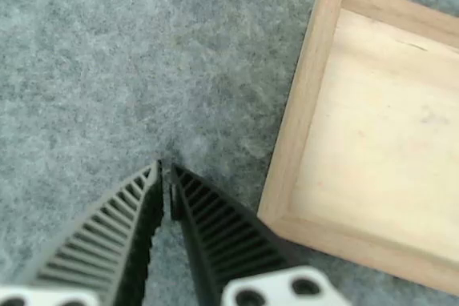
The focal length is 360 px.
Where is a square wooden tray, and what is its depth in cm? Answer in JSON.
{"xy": [296, 115], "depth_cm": 16.1}
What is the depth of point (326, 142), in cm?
16.6
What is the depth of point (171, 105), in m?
0.167
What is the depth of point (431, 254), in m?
0.161
